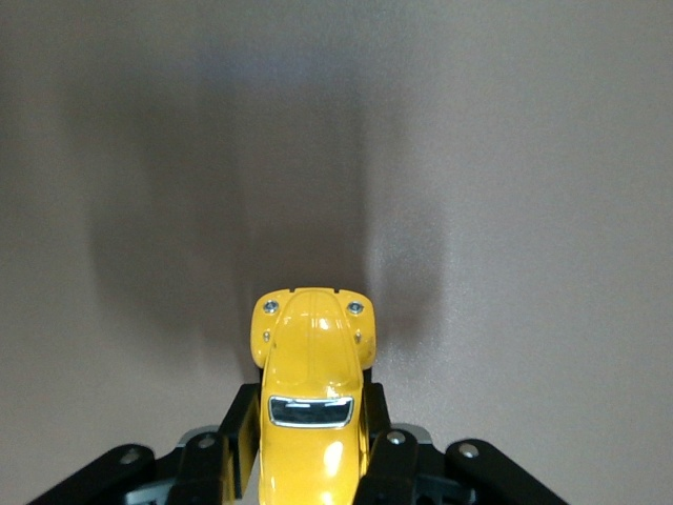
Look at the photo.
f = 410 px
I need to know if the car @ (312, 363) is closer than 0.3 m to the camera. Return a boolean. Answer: true
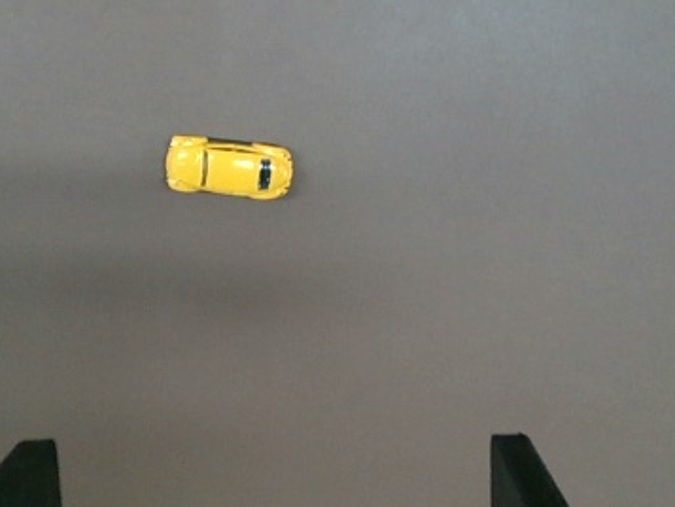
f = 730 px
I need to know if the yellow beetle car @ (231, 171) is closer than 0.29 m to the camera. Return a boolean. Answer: false
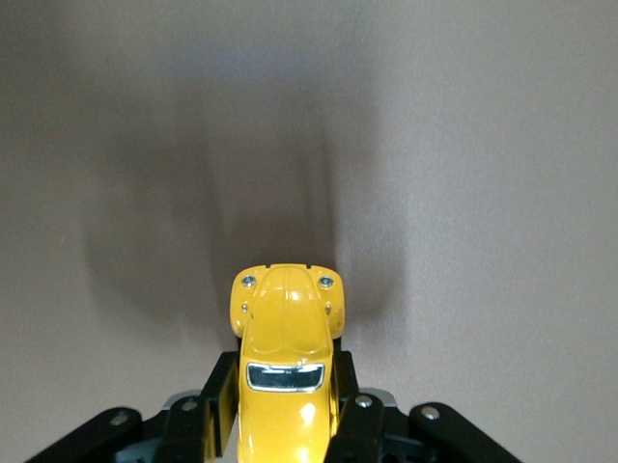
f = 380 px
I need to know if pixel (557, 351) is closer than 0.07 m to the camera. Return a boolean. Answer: false
